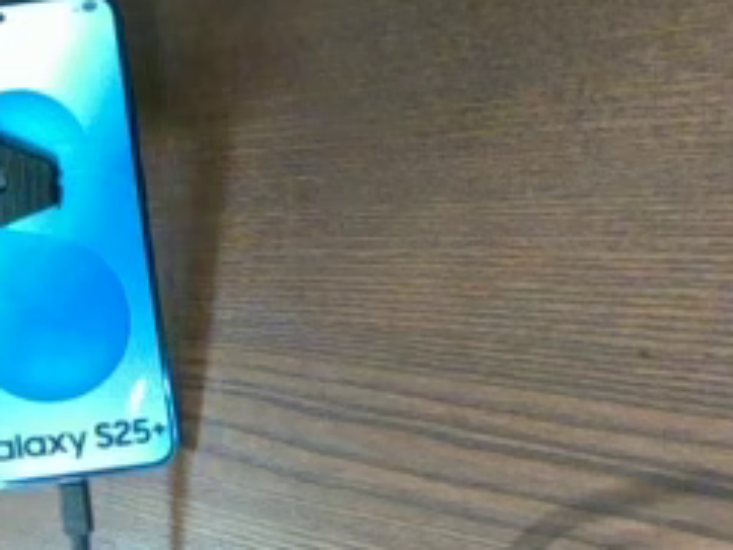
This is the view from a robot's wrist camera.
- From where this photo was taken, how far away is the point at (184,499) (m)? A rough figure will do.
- 0.34 m
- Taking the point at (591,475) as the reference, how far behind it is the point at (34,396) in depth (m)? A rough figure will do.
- 0.06 m
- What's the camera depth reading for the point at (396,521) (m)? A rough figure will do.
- 0.29 m
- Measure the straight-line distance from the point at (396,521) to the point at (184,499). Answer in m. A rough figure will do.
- 0.09 m
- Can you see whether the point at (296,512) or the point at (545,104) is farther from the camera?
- The point at (296,512)
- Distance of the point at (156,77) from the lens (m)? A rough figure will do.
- 0.34 m
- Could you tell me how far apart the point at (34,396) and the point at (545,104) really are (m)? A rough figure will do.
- 0.18 m
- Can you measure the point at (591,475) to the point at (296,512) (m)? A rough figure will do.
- 0.10 m
